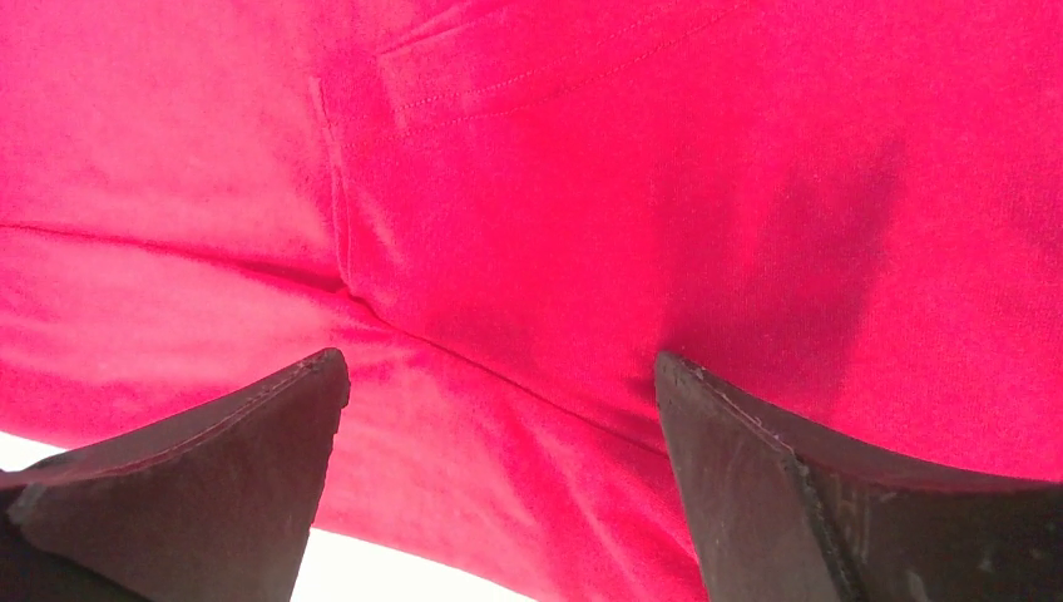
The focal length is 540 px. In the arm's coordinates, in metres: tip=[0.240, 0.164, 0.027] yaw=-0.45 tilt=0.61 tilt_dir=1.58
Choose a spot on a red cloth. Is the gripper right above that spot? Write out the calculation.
Red cloth: pixel (497, 193)
Going straight down, the gripper lands at: (512, 353)
Gap right in the image ≈ -0.003 m
Gap up in the image ≈ 0.045 m
Image right, in the arm's axes = (cos(yaw), sin(yaw)) = (cos(-0.45), sin(-0.45)) = (0.900, -0.435)
Image up, in the arm's axes = (-sin(yaw), cos(yaw)) = (0.435, 0.900)
Move = gap right × image right + gap up × image up = -0.003 × (0.900, -0.435) + 0.045 × (0.435, 0.900) = (0.017, 0.042) m
New position = tip + move = (0.240, 0.164) + (0.017, 0.042) = (0.257, 0.206) m
Distance to move = √(0.017² + 0.042²) = 0.045 m
Lined up (within 0.02 m)? 0.045 ≥ 0.02, so no
